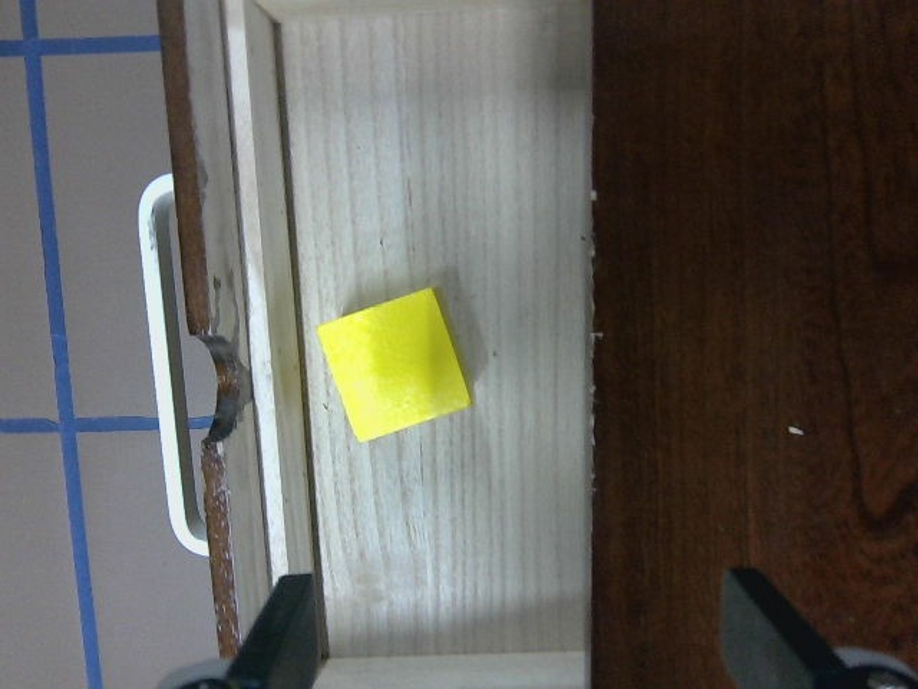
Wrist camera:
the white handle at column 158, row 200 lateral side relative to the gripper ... Left.
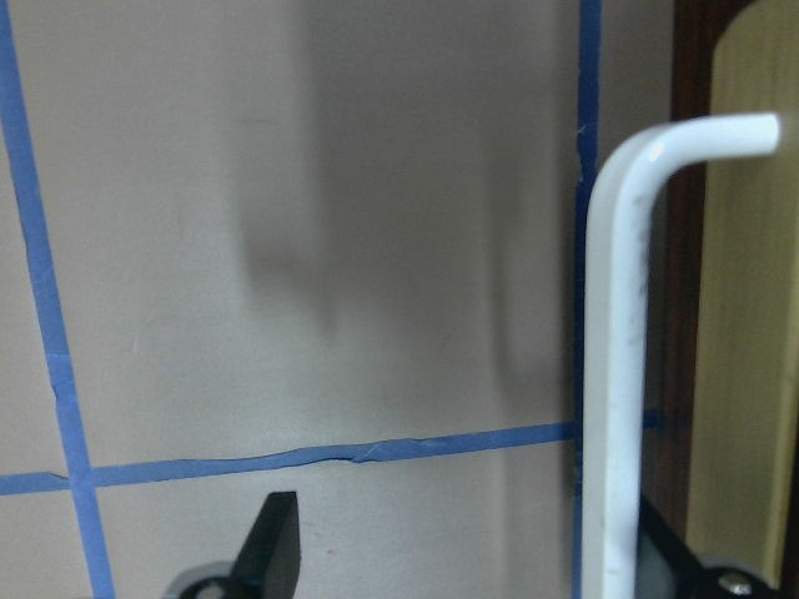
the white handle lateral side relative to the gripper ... Right.
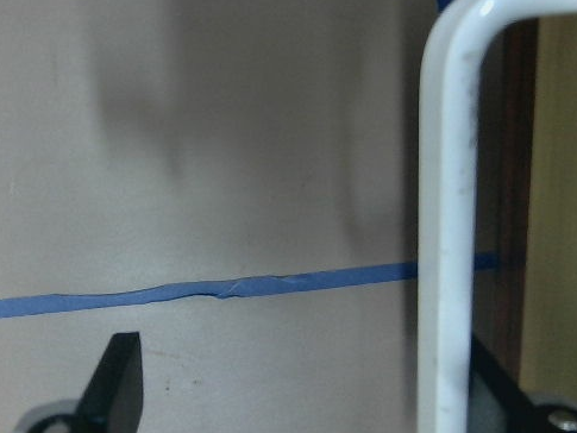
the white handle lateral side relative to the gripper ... Right.
